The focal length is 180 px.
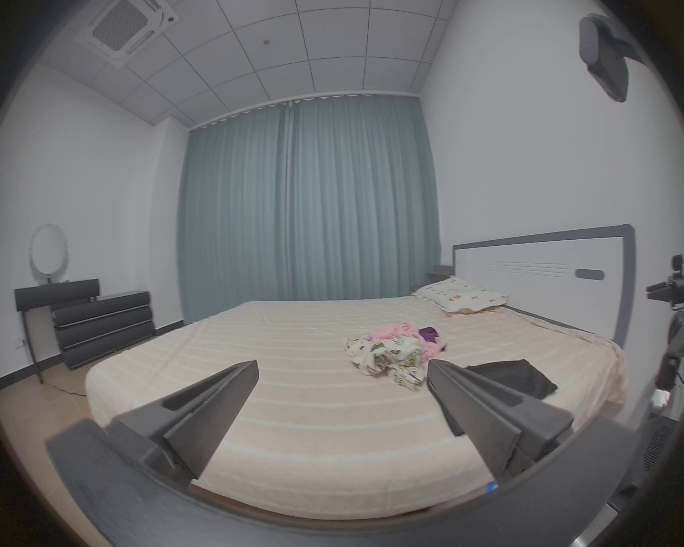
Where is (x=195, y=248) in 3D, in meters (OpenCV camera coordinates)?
(-1.867, -0.316, 1.985)

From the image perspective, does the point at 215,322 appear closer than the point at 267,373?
No

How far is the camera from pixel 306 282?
1.97 meters

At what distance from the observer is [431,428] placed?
0.29 m

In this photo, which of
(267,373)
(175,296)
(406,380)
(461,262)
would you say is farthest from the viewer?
(175,296)

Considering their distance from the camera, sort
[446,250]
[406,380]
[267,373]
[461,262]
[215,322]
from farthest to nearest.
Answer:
[446,250]
[461,262]
[215,322]
[267,373]
[406,380]

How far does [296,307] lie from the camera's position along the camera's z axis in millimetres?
1445

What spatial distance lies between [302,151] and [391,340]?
2.16 m

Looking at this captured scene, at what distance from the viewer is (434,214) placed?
186.6 cm

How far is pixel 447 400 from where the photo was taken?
67mm

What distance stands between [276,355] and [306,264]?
1369mm

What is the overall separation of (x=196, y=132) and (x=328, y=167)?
2.24 m

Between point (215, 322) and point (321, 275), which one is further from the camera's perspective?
point (321, 275)

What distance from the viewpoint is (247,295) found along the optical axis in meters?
2.00

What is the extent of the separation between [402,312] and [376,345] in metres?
0.69

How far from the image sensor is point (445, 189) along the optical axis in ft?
5.44

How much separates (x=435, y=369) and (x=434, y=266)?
209.5cm

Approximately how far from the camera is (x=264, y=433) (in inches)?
11.57

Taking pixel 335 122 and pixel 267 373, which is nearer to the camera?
pixel 267 373

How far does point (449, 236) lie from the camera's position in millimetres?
1666

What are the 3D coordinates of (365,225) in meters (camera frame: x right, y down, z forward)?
(0.258, -0.508, 1.909)

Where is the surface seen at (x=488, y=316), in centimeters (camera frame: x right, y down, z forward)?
(84.9, 24.5, 87.0)

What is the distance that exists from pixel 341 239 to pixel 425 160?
1.36 metres
